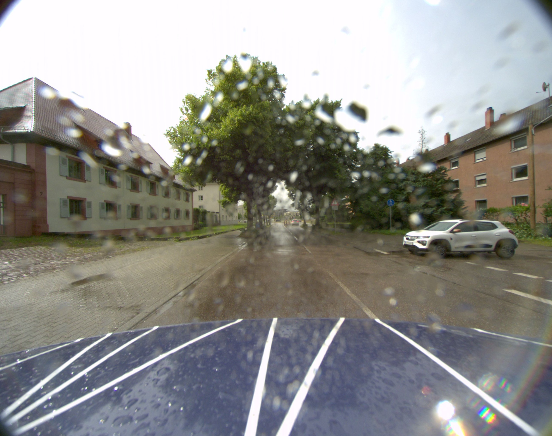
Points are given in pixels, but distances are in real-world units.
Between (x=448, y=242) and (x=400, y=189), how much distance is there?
50.6 ft

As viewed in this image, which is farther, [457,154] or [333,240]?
[457,154]

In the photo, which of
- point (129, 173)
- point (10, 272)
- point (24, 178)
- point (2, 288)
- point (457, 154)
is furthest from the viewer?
point (457, 154)

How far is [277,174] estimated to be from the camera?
22.4 metres

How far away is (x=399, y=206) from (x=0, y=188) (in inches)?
1097

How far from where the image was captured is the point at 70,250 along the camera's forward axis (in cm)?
945

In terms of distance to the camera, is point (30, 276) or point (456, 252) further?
point (456, 252)

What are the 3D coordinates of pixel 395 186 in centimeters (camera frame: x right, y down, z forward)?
(1280, -333, 2133)

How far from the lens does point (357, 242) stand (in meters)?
13.4

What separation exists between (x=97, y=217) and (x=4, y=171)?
19.9ft

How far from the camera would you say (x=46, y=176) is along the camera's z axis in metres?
13.1

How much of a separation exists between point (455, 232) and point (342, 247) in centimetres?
475

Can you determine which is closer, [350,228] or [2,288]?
[2,288]

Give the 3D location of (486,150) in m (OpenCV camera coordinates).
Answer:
(22.23, -7.06, 21.02)

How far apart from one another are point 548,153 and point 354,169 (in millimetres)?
15438

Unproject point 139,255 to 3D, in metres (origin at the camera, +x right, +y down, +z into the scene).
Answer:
(-5.98, 1.64, 8.71)

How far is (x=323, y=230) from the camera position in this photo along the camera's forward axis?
2354cm

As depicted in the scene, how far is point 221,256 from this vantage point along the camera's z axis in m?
8.75

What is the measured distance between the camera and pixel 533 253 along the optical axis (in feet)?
28.6

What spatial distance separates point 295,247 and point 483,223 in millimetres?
7742

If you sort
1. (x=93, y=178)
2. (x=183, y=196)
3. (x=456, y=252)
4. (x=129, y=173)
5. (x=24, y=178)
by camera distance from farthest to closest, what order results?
(x=183, y=196)
(x=129, y=173)
(x=93, y=178)
(x=24, y=178)
(x=456, y=252)

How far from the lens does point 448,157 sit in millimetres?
25763

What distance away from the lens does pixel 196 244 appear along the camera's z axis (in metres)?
12.7
